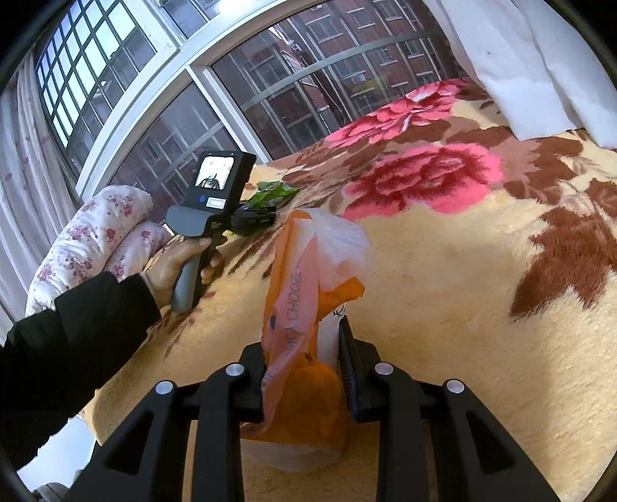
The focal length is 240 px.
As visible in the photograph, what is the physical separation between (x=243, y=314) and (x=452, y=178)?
26.3 centimetres

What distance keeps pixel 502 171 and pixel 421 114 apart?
0.284 m

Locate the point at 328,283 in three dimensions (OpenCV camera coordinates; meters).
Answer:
(0.007, 0.006, 0.092)

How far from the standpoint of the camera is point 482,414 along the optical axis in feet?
0.159

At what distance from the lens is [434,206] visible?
0.197m

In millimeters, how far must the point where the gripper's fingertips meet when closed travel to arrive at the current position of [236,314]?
128

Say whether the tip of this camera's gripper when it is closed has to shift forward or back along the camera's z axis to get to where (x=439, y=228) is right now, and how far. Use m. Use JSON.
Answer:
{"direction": "forward", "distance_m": 0.046}

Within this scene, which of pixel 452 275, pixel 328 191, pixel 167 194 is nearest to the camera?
pixel 452 275

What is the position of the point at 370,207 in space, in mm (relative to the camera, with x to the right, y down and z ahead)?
(65, -66, 247)

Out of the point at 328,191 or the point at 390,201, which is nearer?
the point at 390,201

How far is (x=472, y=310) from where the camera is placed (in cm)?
9.8

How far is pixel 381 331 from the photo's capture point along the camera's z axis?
0.410 feet

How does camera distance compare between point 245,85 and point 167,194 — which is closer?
point 245,85

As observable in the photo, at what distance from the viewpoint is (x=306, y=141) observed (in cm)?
66.9

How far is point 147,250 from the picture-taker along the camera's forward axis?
63.7 centimetres

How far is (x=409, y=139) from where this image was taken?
1.089 ft

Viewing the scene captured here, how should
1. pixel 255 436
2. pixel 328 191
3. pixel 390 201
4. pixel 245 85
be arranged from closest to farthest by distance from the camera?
pixel 255 436
pixel 390 201
pixel 328 191
pixel 245 85

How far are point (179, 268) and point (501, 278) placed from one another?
31.6 cm

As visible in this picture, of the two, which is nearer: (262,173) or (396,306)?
(396,306)

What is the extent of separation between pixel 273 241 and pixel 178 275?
5.21 inches

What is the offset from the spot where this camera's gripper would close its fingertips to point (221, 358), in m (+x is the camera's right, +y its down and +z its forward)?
(-0.075, 0.038, 0.048)

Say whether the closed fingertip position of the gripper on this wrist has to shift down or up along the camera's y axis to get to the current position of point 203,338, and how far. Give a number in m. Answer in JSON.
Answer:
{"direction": "down", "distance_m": 0.036}

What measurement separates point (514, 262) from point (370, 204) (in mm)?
174

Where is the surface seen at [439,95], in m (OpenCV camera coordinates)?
(0.302, -0.408, 0.386)

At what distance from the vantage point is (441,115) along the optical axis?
333 mm

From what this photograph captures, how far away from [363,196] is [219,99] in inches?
20.21

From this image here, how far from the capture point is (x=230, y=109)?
49.9 cm
